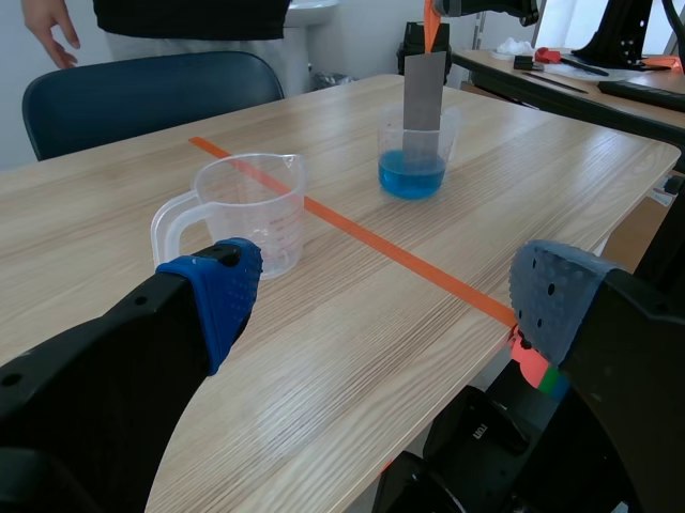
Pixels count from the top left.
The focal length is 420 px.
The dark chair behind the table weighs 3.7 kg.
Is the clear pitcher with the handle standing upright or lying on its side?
The pitcher is standing upright.
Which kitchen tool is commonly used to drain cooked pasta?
A colander
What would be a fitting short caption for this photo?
Robot grippers at a wooden table
dist the surface at (33, 108) to the surface at (375, 419) (centimeters)?
68.2 cm
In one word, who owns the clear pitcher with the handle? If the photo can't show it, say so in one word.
Unknown
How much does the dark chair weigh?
3.7 kg
Between the surface at (141, 108) and the table at (322, 357), how far is it (centimeters)?
60.3 cm
